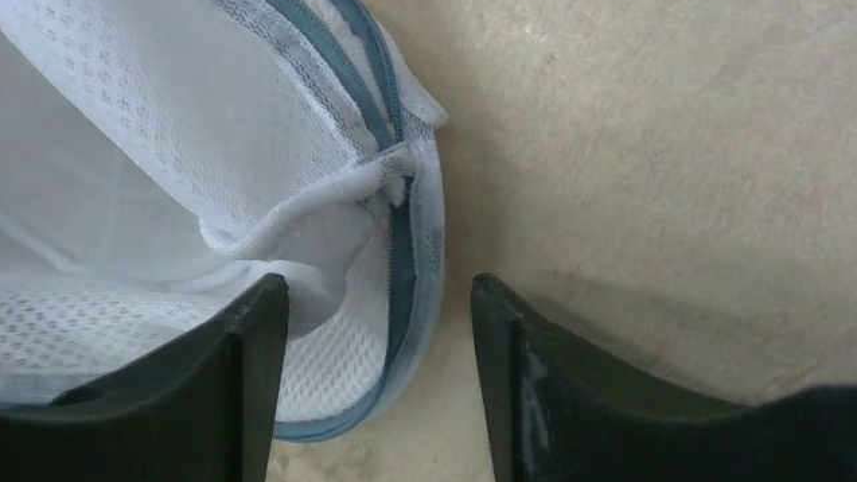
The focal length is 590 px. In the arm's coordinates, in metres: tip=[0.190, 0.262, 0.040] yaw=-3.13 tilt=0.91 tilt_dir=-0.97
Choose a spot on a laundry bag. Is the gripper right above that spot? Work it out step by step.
Laundry bag: pixel (124, 117)
Where the gripper would land: (407, 274)
Error right in the picture: about -0.037 m
Error up in the picture: about 0.041 m
Picture right, in the arm's axes = (cos(yaw), sin(yaw)) = (cos(-3.13), sin(-3.13)) = (-1.000, -0.012)
Picture up, in the arm's axes = (-sin(yaw), cos(yaw)) = (0.012, -1.000)
Move = error right * picture right + error up * picture up = -0.037 * (-1.000, -0.012) + 0.041 * (0.012, -1.000) = (0.037, -0.041) m
New position = tip + move = (0.190, 0.262) + (0.037, -0.041) = (0.227, 0.221) m
Distance to move = sqrt(0.037^2 + (-0.041)^2) = 0.055 m
Lined up (within 0.02 m)? 0.055 >= 0.02, so no
